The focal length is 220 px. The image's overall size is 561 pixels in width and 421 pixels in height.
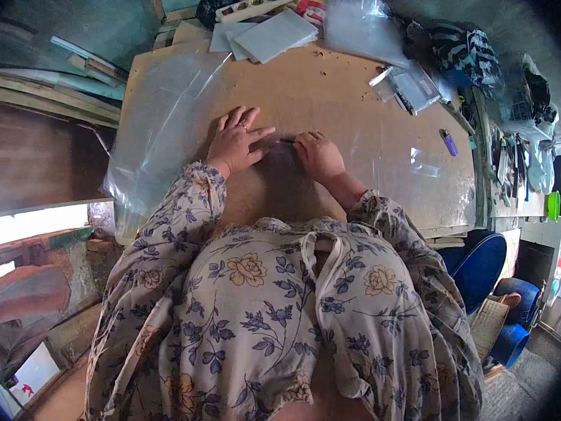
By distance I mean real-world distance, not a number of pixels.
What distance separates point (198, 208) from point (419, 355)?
0.331 meters

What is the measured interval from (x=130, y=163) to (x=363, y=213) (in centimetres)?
48.4

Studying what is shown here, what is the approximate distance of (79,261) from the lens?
106.0 centimetres

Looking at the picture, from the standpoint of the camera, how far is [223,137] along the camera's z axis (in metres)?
0.392

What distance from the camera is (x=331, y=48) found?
0.431 meters

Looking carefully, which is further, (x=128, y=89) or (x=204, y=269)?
(x=128, y=89)

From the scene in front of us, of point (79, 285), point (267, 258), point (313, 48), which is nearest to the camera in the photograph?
point (267, 258)

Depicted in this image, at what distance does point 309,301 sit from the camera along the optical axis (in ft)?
0.557

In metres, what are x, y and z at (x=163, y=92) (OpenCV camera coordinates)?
(-0.273, -0.281, 0.399)

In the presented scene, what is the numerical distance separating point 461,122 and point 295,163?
575 mm

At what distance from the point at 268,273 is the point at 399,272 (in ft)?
0.443

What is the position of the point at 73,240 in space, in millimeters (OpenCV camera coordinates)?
(-1484, 222, 1000)

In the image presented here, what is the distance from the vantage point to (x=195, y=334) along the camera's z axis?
136 millimetres

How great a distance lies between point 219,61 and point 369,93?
0.371 metres

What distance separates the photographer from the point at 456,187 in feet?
1.533

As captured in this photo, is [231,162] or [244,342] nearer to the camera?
[244,342]

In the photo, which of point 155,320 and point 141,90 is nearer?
point 155,320

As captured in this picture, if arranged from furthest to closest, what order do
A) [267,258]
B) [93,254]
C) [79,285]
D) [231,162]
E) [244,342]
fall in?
[93,254], [79,285], [231,162], [267,258], [244,342]

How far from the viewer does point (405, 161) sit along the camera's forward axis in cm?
45.4

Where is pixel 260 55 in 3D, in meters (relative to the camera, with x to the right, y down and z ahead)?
(-0.042, -0.365, 0.412)

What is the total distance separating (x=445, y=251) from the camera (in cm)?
60.0

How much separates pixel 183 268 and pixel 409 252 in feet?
1.015

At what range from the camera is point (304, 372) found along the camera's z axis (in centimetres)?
13.0
